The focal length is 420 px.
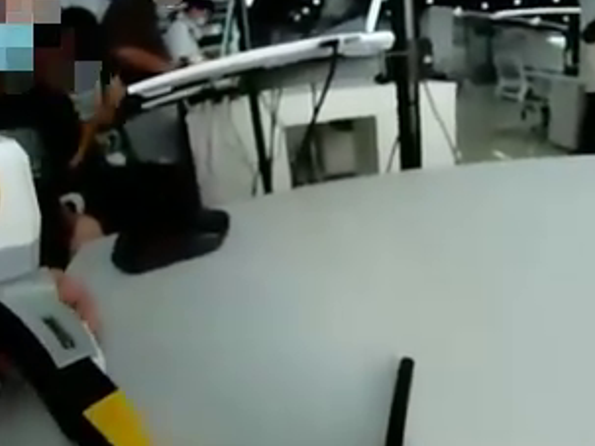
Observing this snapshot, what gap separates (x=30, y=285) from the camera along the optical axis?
0.548ft

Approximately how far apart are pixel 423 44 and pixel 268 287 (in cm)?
44.4

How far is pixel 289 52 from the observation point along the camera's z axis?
381 mm

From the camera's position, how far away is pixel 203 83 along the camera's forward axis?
1.294ft

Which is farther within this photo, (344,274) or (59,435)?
(344,274)

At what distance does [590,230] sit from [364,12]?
0.31m

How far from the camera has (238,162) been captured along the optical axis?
1651 mm

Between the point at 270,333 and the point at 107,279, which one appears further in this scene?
the point at 107,279

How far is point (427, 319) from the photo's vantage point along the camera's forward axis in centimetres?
19.6

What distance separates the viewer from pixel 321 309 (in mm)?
218

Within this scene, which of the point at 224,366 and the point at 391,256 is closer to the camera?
the point at 224,366

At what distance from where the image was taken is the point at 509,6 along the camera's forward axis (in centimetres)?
448.1

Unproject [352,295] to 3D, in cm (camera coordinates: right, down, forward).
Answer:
(3.0, 4.0, 22.6)

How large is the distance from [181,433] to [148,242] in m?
0.19

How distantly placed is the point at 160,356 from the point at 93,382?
65mm

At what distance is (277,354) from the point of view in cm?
18.9

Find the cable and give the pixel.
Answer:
(399,421)

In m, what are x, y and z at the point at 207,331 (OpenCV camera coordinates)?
(-0.050, 0.056, 0.217)
